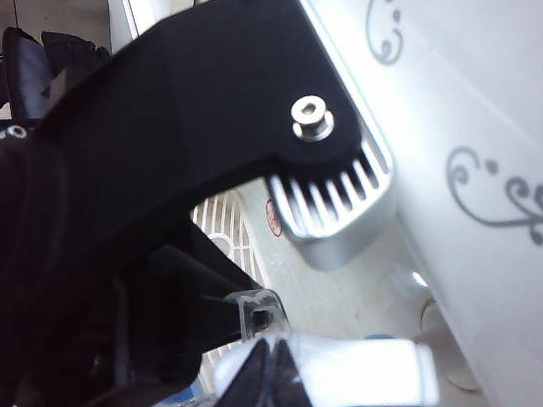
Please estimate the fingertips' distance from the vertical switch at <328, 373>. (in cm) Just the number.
1.6

